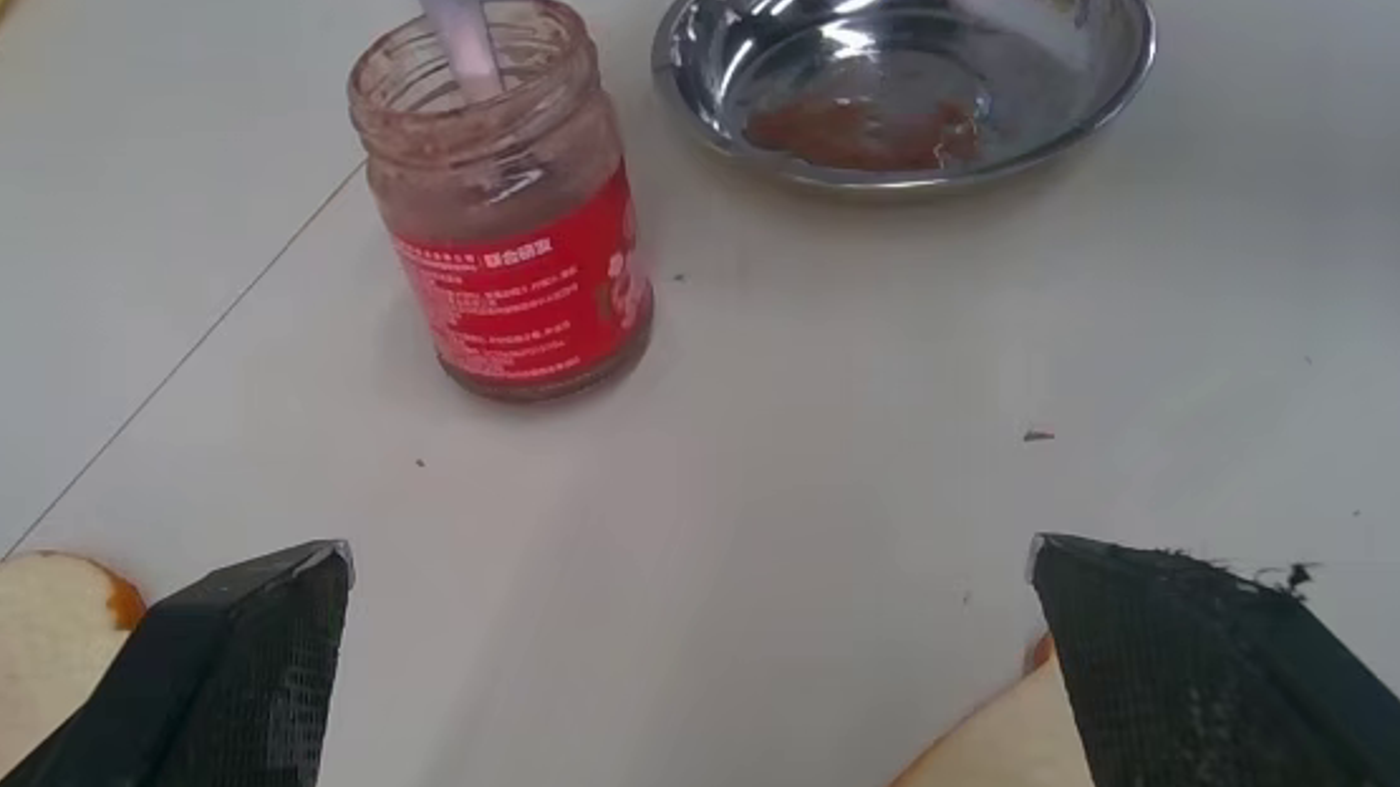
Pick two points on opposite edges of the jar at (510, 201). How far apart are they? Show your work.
Physical size ≈ 5.3 cm
Edge pixels: (391, 234), (625, 170)
Size in the image = √((625 − 391)² + (234 − 170)²) = 243 px
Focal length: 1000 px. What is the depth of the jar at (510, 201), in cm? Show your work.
Depth = focal length × physical size / size in the image = 1000 × 5.3 / 243 = 21.8 cm
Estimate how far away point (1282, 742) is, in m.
0.065
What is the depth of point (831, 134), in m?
0.298
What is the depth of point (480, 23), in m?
0.207
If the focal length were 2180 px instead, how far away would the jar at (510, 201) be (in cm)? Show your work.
Depth = focal length × physical size / size in the image = 2180 × 5.3 / 243 = 47.5 cm
